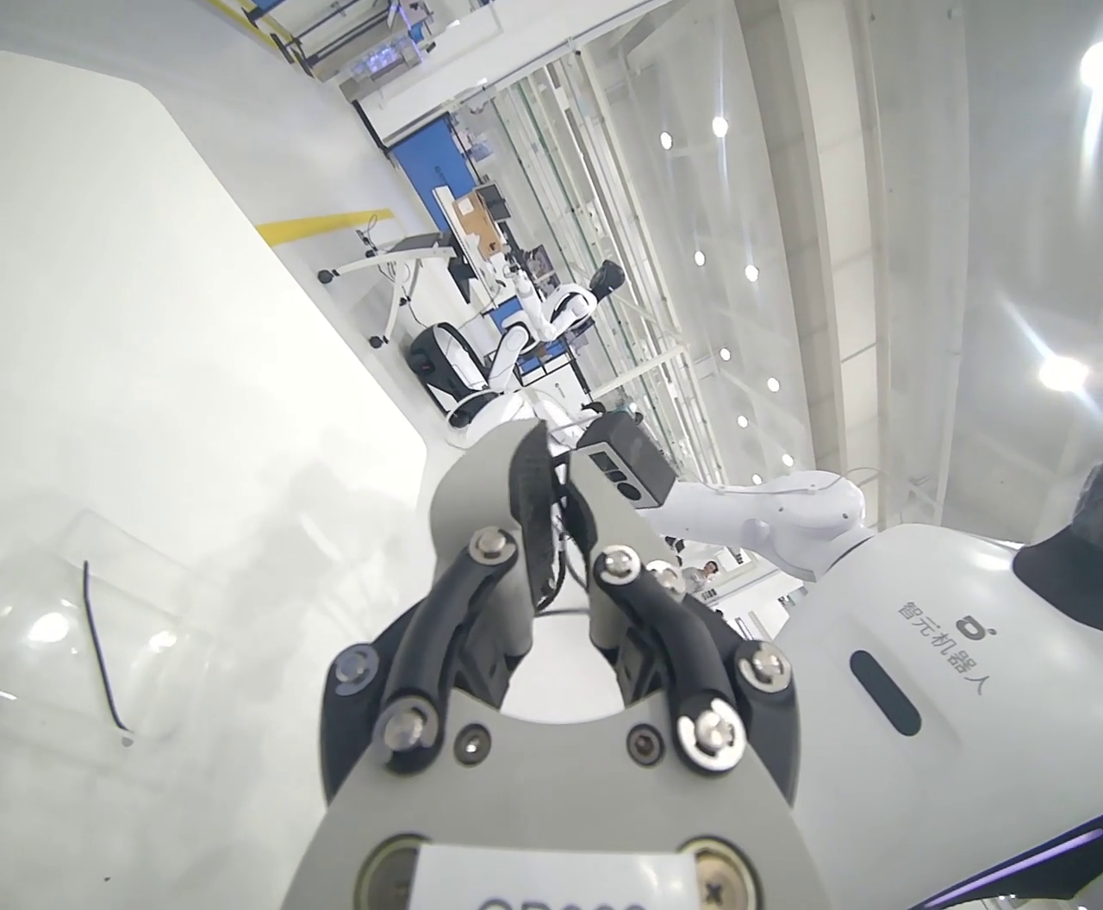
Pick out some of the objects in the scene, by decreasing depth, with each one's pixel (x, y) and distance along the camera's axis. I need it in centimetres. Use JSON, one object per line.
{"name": "brown cardboard box", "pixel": [471, 213], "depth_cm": 239.7}
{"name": "white wheeled table", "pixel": [412, 251], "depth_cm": 230.6}

